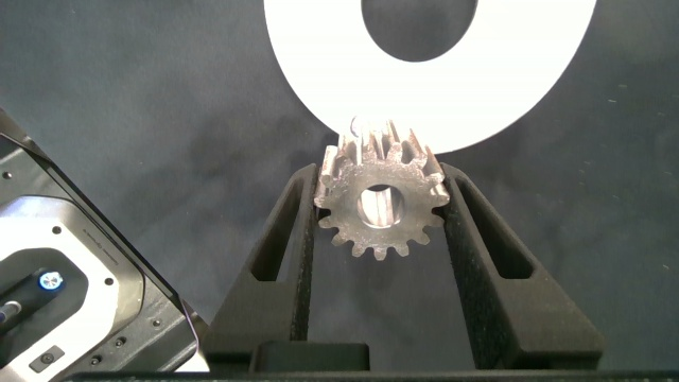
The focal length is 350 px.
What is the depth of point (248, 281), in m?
0.076
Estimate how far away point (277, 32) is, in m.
0.161
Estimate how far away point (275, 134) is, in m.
0.187
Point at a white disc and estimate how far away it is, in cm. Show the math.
Pixel: (456, 96)
Endpoints: (285, 76), (558, 76)
Size in pixels = 558 - 285 = 273 px
Physical size ≈ 12.4 cm
Depth = focal length × physical size / size in pixels = 350 × 12.4 / 273 = 15.9 cm
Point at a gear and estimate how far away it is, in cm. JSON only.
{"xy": [387, 203], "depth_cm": 11.8}
